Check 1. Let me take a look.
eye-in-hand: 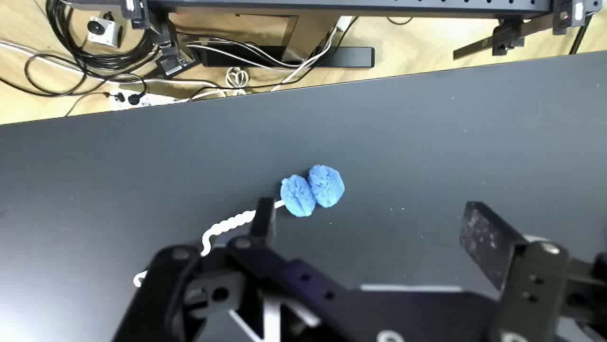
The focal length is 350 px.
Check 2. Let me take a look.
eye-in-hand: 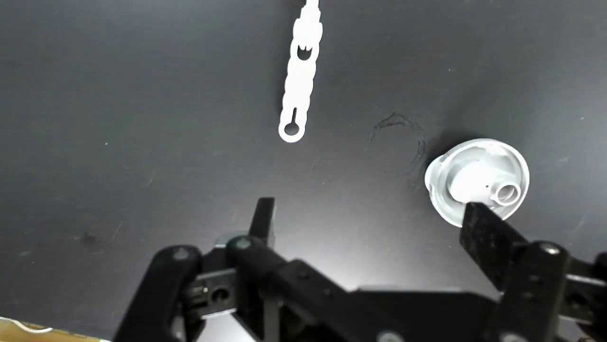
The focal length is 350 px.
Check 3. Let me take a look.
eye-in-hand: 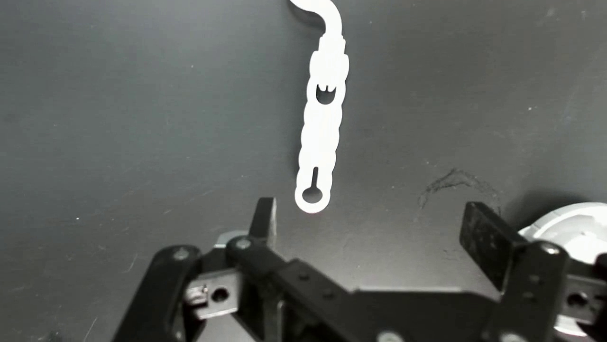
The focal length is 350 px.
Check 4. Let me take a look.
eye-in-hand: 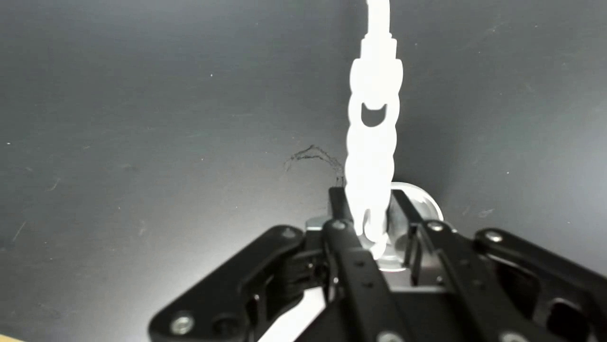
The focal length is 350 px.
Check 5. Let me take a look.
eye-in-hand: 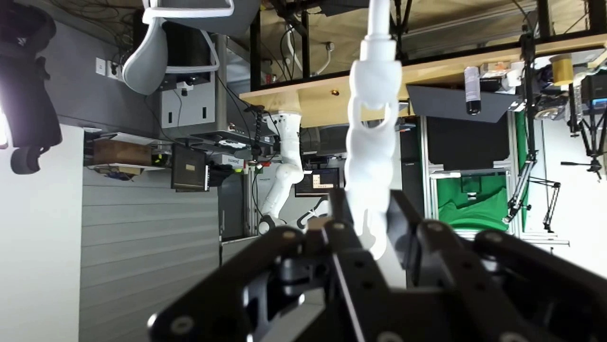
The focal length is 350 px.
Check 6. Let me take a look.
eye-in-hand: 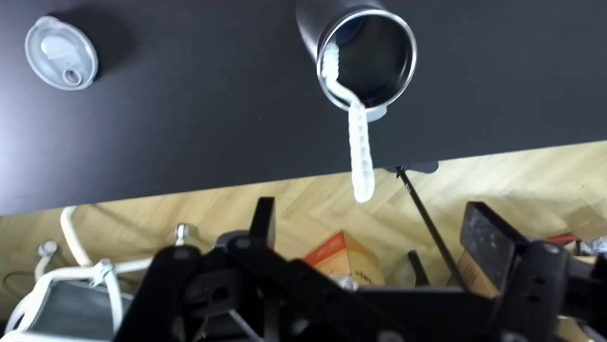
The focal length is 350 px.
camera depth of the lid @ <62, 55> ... 0.475 m
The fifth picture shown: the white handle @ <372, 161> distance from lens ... 0.154 m
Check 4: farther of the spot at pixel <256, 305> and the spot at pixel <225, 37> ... the spot at pixel <225, 37>
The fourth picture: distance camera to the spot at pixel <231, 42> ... 0.264 m
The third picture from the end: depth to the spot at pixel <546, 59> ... 0.285 m
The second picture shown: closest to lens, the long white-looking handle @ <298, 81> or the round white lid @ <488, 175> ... the long white-looking handle
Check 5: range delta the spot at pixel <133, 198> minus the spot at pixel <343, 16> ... 0.592 m
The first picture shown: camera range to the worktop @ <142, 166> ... 0.504 m
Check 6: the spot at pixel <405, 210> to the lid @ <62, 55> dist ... 1.527 m
